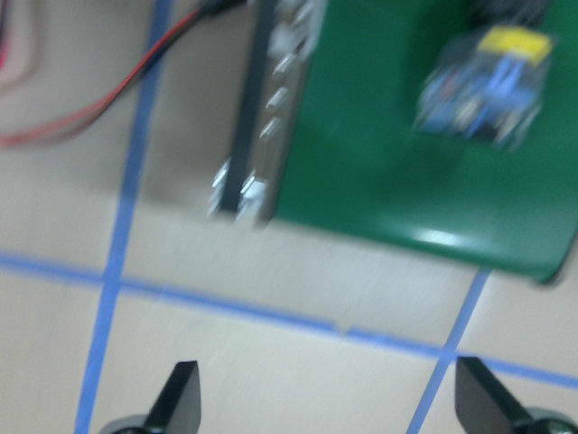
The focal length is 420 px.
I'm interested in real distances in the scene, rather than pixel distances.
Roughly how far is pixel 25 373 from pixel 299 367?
0.189 metres

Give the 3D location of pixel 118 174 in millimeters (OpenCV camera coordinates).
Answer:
(-105, -27, 256)

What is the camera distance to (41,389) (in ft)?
0.952

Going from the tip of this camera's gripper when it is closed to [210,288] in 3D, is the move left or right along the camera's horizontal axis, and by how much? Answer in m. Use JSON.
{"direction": "left", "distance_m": 0.067}

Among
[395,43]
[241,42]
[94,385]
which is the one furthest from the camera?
[94,385]

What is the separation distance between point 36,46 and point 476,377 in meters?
0.267

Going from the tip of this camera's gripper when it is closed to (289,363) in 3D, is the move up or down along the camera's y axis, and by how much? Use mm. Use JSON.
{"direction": "down", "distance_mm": 48}

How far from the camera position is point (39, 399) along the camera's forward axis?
292 mm

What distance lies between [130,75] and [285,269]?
0.153 m

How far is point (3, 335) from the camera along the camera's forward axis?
0.277m

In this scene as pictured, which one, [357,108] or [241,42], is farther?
[241,42]

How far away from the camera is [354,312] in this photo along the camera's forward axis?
0.297m

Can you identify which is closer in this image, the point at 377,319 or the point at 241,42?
the point at 241,42

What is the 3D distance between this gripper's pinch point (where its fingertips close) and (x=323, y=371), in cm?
15.7

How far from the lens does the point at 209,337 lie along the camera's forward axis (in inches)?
11.47

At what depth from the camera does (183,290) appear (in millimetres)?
280

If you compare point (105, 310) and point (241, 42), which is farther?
point (105, 310)

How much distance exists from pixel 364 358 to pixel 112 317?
179 mm

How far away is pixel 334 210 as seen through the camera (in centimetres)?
22.8

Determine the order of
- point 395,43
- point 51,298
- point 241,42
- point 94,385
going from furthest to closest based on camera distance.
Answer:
1. point 94,385
2. point 51,298
3. point 241,42
4. point 395,43

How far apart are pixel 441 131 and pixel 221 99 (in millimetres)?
126

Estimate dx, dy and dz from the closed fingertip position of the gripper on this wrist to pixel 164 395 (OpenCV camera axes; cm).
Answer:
(-4.9, -0.6, -3.8)

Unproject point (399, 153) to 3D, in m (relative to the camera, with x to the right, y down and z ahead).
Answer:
(0.054, -0.033, 0.209)

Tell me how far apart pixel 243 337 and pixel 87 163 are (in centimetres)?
15.3

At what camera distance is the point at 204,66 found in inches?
9.57

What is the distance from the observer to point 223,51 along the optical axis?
0.791 feet

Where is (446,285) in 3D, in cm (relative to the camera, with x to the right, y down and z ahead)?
(11.0, 4.7, 29.7)
